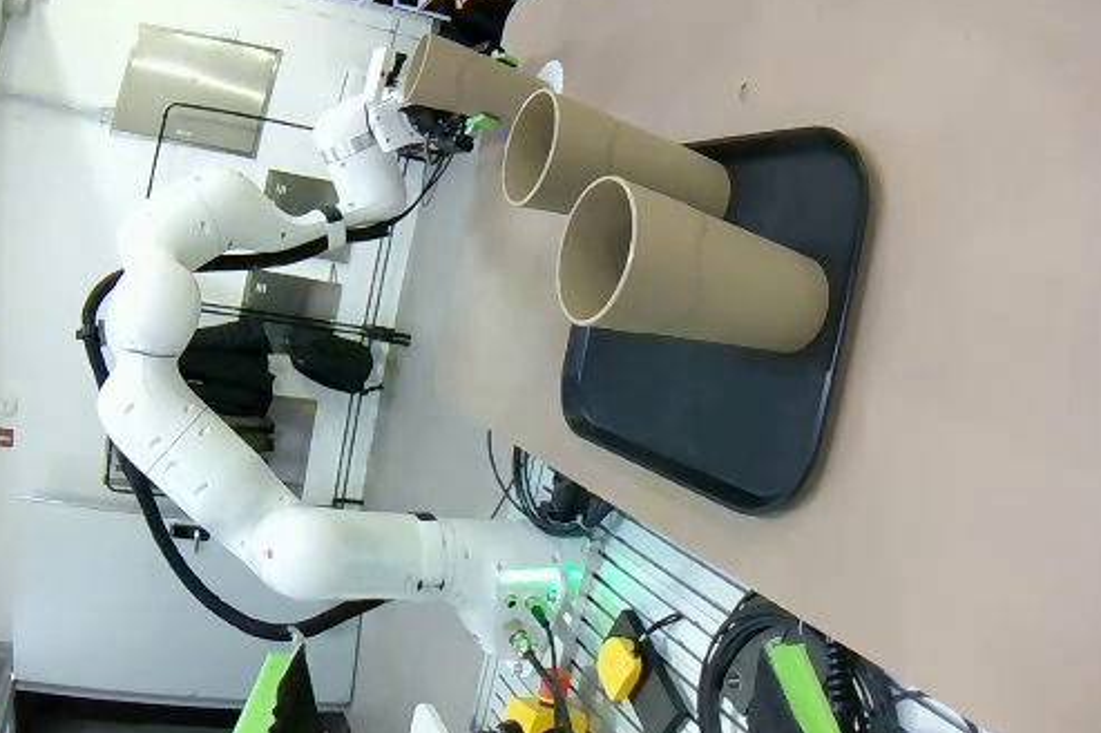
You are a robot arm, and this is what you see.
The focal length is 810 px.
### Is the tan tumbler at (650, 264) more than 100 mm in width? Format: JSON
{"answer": false}

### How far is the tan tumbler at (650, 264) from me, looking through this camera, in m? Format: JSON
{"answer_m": 0.413}

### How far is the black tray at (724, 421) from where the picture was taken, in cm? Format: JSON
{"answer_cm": 57.1}

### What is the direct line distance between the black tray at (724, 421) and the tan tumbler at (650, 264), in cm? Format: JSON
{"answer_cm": 19.4}

